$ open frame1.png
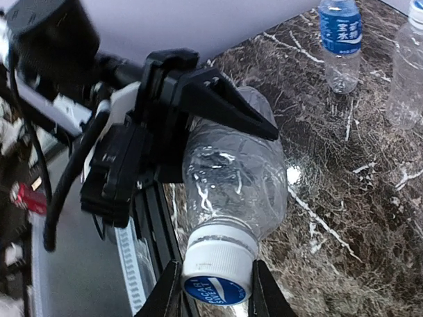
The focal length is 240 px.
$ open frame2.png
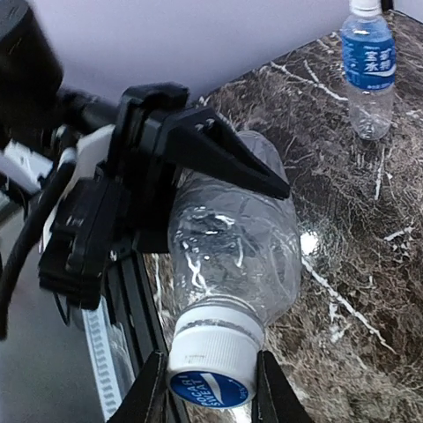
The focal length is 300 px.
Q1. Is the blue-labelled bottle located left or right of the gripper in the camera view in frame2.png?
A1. Right.

